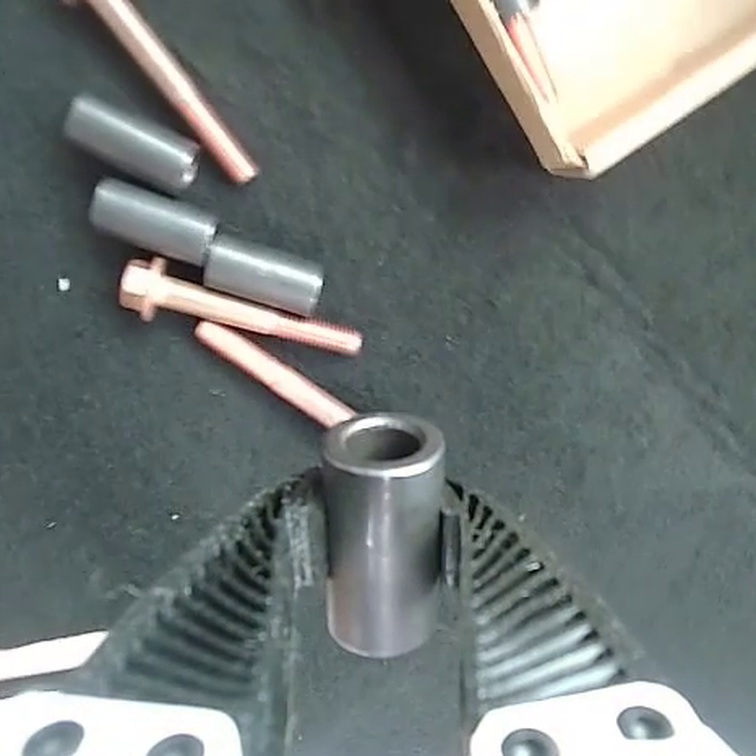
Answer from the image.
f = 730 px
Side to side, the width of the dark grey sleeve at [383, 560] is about 1.8 cm.
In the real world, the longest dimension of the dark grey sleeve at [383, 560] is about 4.2 cm.
